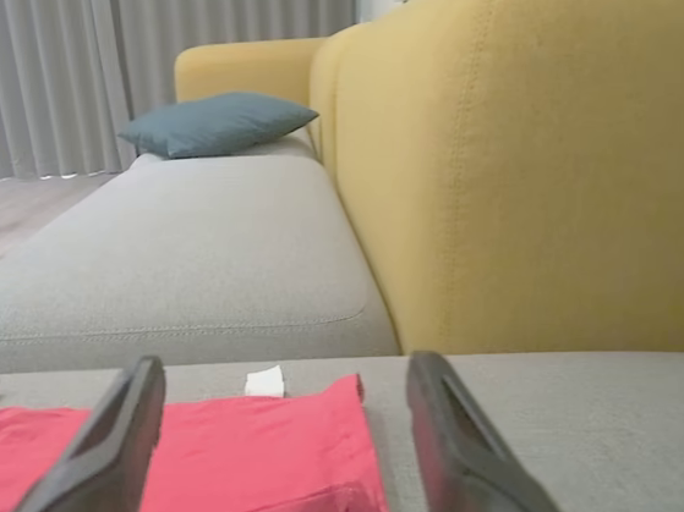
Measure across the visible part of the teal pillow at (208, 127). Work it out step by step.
Real span ≈ 53.0 cm
Endpoints: (132, 144), (304, 106)
Span in the image = √((304 − 132)² + (144 − 106)²) = 176 px
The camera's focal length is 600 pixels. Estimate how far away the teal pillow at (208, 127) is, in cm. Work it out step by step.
Depth = focal length × real span ÷ span in the image = 600 × 53.0 ÷ 176 = 180.7 cm
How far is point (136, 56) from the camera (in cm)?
353.5
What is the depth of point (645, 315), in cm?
56.2
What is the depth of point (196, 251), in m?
0.776
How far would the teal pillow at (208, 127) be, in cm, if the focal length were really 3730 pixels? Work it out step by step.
Depth = focal length × real span ÷ span in the image = 3730 × 53.0 ÷ 176 = 1123.2 cm
